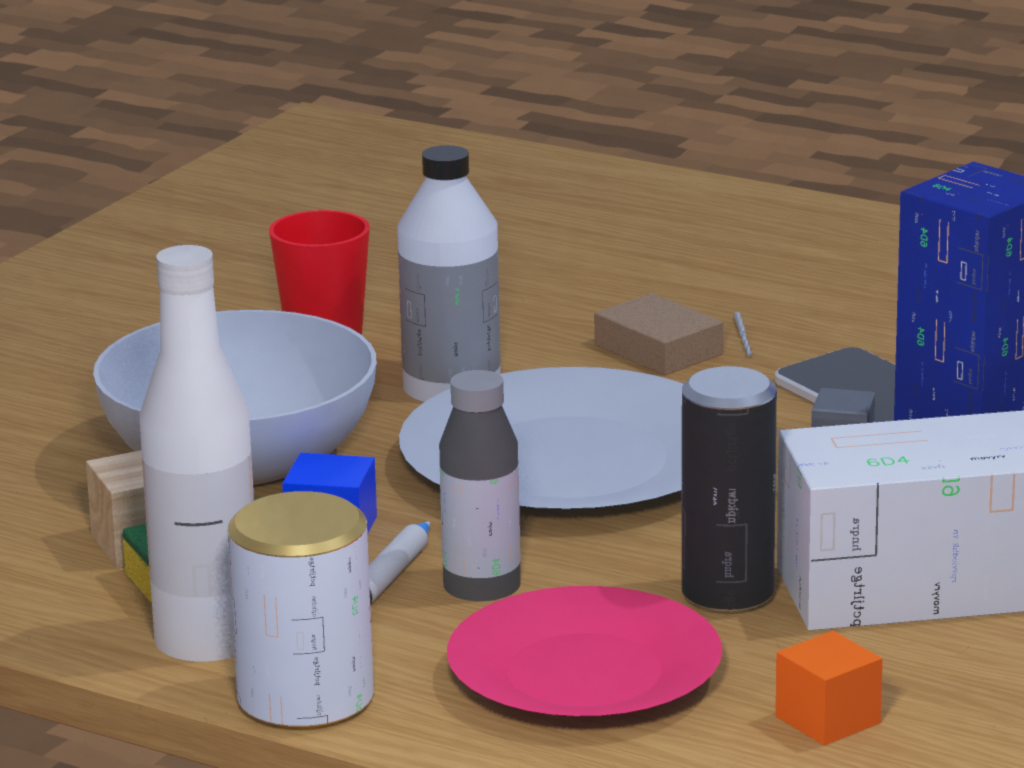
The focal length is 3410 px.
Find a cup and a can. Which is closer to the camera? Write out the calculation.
Cup: at (322, 264), depth ≈ 221.8 cm
Can: at (301, 610), depth ≈ 179.3 cm
Depths: 179.3 < 221.8
Closer to the camera: can
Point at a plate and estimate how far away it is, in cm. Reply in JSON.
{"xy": [575, 435], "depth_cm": 215.8}
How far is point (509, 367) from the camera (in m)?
2.270
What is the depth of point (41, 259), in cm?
246.6
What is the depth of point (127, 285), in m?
2.417
